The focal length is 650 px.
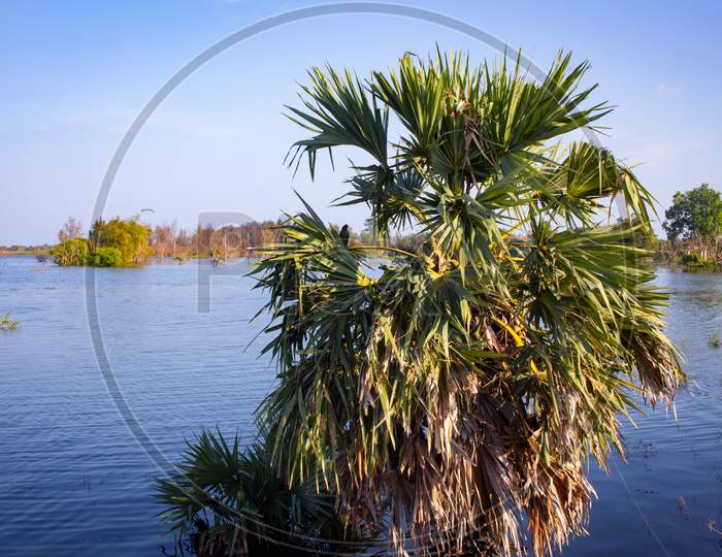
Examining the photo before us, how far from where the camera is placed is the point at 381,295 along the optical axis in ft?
19.4

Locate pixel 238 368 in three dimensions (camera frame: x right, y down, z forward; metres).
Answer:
(-3.86, 2.85, 20.50)

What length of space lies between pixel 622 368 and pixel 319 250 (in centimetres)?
319

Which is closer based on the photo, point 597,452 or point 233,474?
point 597,452

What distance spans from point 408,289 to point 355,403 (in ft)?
3.94

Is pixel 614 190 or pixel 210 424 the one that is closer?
pixel 614 190

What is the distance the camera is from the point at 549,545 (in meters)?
6.50

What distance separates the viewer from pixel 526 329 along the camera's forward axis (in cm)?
621

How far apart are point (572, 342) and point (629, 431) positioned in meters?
9.12

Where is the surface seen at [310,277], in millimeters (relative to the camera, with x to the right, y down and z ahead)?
(-502, -5, 6512)

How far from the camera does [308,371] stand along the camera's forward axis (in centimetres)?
601

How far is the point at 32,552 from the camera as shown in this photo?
844cm

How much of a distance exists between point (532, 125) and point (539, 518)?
3798 mm

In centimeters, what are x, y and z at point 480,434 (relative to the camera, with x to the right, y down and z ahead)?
(115, 151, 626)

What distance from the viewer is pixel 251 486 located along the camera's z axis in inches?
290

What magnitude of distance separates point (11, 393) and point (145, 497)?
9.09m

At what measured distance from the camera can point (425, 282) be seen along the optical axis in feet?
18.9

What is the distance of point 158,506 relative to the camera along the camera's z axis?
32.6 ft

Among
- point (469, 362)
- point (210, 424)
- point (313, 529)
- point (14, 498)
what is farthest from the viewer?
point (210, 424)

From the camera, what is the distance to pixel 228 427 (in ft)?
45.2

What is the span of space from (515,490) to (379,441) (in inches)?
56.4

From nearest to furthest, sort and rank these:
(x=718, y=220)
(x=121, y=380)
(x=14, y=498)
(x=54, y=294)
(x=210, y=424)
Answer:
(x=14, y=498) → (x=210, y=424) → (x=121, y=380) → (x=54, y=294) → (x=718, y=220)

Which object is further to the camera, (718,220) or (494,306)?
(718,220)
